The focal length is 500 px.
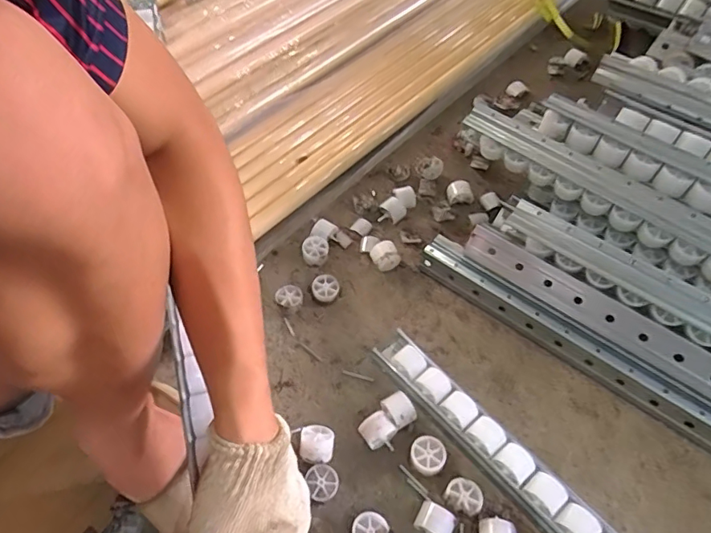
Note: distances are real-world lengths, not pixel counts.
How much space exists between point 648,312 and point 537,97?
0.508 meters

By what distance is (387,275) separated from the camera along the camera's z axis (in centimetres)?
68.2

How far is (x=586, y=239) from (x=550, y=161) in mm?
118

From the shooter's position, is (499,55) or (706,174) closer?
(706,174)

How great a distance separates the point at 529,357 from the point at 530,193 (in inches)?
8.65

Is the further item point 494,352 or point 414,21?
point 414,21

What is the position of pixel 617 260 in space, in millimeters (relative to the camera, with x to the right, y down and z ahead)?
(281, -7, 568)

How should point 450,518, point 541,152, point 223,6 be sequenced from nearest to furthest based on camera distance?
point 450,518 → point 541,152 → point 223,6

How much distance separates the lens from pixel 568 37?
0.980 m

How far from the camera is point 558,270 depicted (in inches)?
23.24

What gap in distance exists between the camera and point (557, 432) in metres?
0.572

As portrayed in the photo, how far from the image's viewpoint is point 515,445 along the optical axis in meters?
0.518

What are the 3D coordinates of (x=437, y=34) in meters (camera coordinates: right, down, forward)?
(0.166, -0.477, 1.049)

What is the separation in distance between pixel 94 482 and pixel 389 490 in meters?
0.308

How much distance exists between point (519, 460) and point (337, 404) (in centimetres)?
19.7

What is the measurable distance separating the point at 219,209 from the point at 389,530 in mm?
352

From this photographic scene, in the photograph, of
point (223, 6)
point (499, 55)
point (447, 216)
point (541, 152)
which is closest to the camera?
point (541, 152)

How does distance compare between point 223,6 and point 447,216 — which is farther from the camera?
point 223,6

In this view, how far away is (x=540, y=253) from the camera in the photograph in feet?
1.965

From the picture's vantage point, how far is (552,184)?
653mm

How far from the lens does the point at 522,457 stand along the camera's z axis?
0.513 metres

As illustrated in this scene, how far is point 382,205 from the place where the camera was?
29.02 inches

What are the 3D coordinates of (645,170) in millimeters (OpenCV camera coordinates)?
(328, -109, 601)
